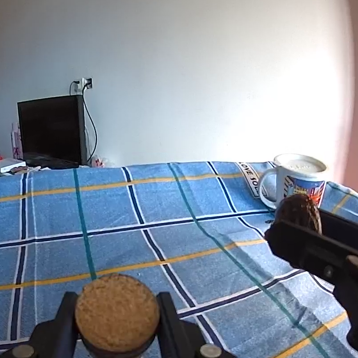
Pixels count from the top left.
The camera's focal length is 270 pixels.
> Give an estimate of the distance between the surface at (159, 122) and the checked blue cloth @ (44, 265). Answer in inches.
roughly 48.3 in
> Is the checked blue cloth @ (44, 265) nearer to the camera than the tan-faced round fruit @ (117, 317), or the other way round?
Going with the tan-faced round fruit.
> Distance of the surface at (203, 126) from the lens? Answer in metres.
That's 1.295 m.
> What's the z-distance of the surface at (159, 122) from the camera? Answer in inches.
About 55.7 in.
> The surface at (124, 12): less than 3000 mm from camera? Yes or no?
yes
